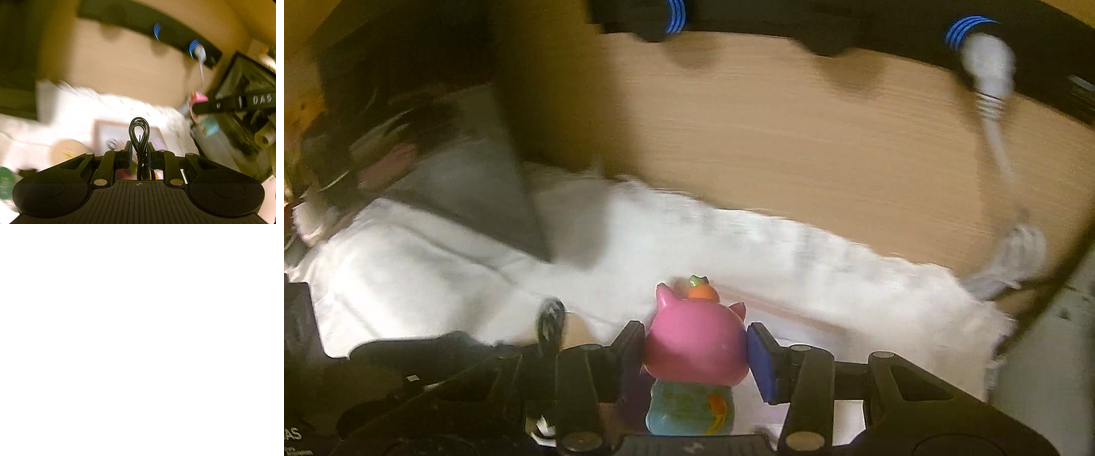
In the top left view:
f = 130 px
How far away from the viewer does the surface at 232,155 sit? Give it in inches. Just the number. 13.3
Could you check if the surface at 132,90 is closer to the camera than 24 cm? no
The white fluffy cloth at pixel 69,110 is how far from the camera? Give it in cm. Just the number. 31.1
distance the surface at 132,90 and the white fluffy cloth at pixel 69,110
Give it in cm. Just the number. 20.8
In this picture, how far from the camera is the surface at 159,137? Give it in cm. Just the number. 41.2
